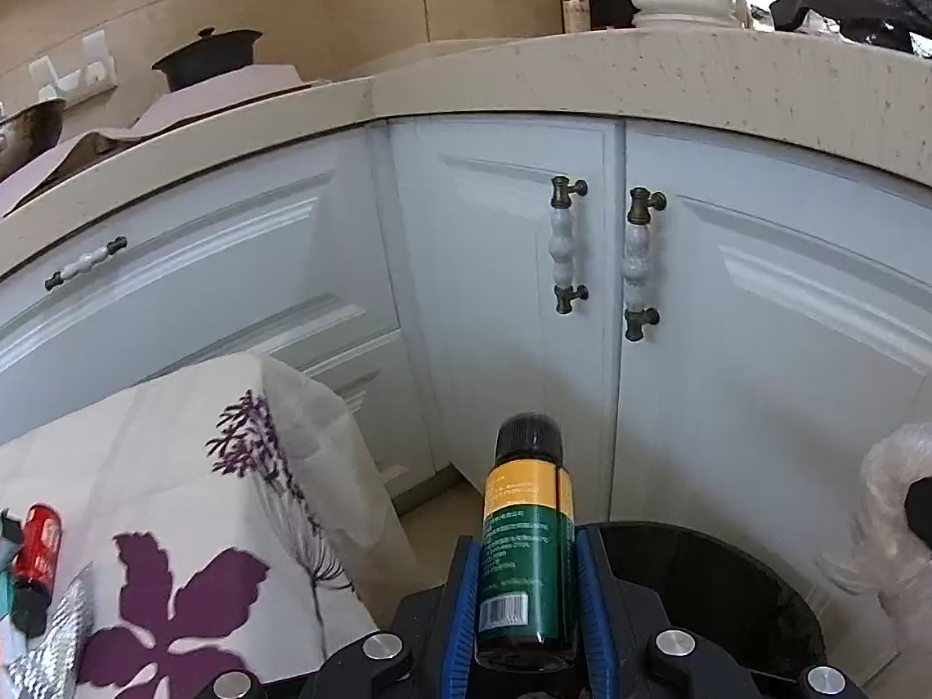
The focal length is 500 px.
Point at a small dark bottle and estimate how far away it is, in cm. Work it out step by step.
Pixel: (525, 539)
Opposite edges: (481, 542), (574, 544)
Size in pixels = √((574 − 481)² + (544 − 542)²) = 93 px
True size ≈ 2.2 cm
Depth = focal length × true size / size in pixels = 500 × 2.2 / 93 = 11.8 cm
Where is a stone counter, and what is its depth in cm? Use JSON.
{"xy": [766, 89], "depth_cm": 19.0}
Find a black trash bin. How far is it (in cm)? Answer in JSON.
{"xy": [758, 597], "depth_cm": 34.7}
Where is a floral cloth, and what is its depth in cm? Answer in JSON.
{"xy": [177, 465], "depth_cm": 21.8}
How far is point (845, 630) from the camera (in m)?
0.333
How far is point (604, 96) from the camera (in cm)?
27.5
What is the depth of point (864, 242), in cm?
21.5
